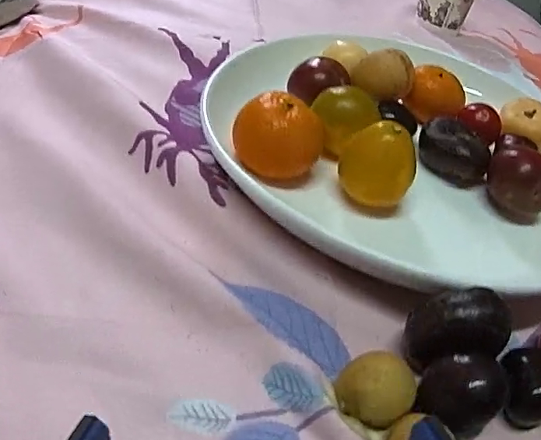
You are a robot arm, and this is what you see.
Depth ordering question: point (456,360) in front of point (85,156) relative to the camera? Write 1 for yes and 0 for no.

1

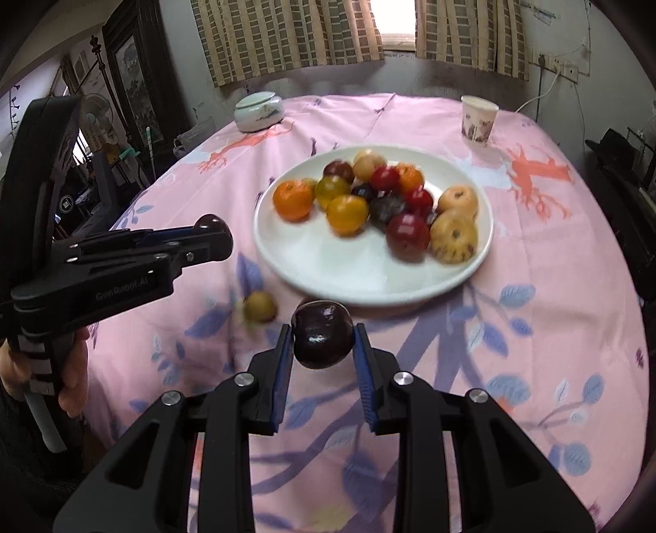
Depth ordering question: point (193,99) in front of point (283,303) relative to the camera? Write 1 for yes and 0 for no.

0

